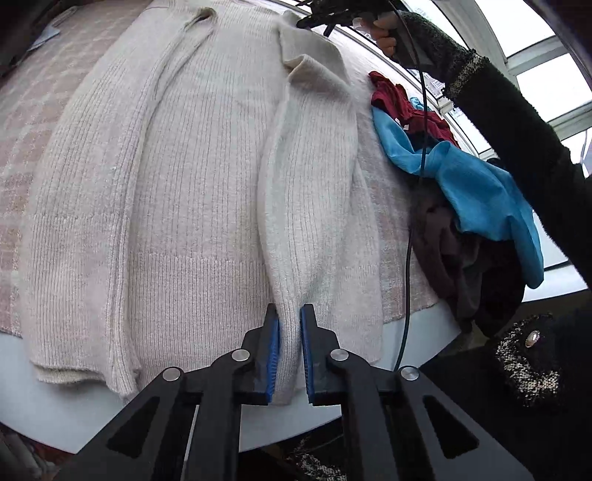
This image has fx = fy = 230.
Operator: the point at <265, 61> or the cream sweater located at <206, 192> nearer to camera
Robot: The nearer one is the cream sweater located at <206, 192>.
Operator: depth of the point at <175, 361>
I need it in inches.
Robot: 4.0 inches from the camera.
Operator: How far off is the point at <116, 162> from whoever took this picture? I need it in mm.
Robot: 98 millimeters.
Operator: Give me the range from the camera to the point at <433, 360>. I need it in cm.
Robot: It's roughly 19.7 centimeters from the lens.
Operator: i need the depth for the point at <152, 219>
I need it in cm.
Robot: Approximately 11.7 centimeters.
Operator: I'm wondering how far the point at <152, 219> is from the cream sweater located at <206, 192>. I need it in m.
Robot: Best guess: 0.039 meters.
